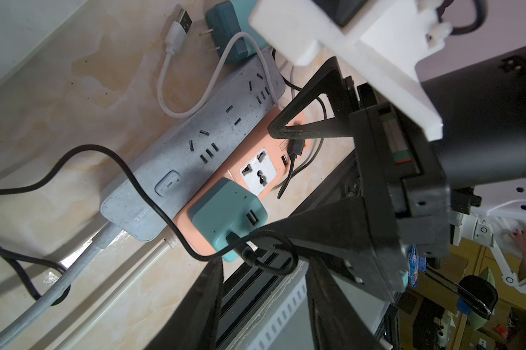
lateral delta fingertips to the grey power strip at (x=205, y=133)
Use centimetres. 4 centimetres to the left
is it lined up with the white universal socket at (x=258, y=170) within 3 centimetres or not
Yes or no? yes
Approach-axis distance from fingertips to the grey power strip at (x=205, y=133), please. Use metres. 0.09 metres
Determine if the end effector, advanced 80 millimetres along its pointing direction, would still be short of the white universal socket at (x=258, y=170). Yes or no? yes
